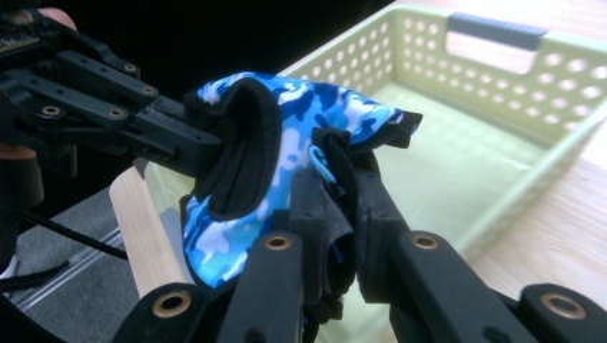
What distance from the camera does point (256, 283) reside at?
5.5 cm

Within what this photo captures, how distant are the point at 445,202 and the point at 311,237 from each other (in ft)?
0.699

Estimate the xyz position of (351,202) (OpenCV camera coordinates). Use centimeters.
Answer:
(1.3, 0.8, 8.5)

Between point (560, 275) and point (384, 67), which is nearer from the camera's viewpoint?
point (560, 275)

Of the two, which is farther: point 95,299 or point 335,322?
point 95,299

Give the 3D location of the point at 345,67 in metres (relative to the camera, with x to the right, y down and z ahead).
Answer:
(0.043, -0.104, 0.313)

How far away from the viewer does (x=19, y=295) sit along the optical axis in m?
1.198

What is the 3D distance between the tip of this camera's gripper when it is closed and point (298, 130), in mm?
24

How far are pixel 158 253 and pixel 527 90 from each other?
357 mm

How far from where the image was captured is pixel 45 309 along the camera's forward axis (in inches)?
44.28

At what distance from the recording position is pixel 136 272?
290 mm

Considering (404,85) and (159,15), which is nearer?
(404,85)

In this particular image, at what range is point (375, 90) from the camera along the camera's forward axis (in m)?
0.351

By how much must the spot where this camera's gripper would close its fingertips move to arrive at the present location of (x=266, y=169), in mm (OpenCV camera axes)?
(-22, -7, 5)

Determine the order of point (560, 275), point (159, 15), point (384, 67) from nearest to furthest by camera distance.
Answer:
point (560, 275), point (384, 67), point (159, 15)

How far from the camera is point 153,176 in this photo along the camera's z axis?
234 millimetres

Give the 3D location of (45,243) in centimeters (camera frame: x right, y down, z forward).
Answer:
(-112.4, 31.6, 134.6)

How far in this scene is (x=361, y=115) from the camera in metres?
0.094

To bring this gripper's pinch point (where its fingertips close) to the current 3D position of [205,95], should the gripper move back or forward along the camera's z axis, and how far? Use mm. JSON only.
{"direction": "forward", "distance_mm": 33}

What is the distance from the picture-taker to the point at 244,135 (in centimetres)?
13.9

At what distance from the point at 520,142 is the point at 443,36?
0.116 meters

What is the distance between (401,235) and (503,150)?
248 millimetres

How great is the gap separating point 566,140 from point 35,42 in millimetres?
267

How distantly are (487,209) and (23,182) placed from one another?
30.3cm

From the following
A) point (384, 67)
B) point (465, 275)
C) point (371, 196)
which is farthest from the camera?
point (384, 67)

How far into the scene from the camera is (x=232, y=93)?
5.39 inches

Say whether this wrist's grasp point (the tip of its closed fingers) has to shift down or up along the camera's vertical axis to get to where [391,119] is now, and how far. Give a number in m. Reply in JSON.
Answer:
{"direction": "up", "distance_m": 0.022}
